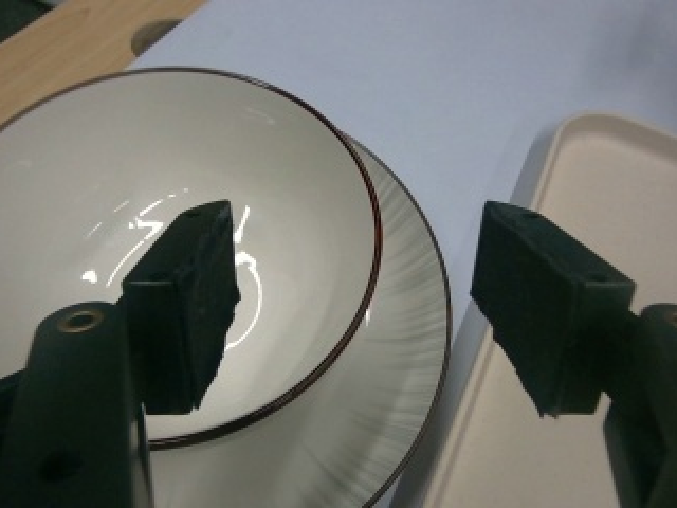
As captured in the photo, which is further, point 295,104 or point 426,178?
point 426,178

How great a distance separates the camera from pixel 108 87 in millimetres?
137

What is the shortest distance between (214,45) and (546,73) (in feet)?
0.67

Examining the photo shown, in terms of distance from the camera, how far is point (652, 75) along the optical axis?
0.978 feet

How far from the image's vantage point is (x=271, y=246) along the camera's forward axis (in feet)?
0.61

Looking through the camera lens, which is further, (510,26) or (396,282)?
(510,26)

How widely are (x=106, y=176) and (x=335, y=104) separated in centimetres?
13.8

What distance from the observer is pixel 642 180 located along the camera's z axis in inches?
9.62

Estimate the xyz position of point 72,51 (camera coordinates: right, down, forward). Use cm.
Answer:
(-16.9, -12.9, 28.4)

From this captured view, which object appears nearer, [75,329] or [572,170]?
[75,329]

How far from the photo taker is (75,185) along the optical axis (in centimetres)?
14.7

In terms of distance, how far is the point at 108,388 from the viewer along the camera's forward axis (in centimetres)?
5.8

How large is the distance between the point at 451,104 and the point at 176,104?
0.17 metres

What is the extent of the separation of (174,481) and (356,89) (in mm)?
214

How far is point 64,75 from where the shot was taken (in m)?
0.27

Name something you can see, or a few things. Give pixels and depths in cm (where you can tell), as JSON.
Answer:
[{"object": "saucer", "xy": [411, 318], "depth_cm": 16.7}, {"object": "bowl", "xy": [92, 212]}]

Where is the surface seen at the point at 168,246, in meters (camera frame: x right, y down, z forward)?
(-0.031, -0.001, 0.083)

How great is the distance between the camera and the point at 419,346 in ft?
0.52
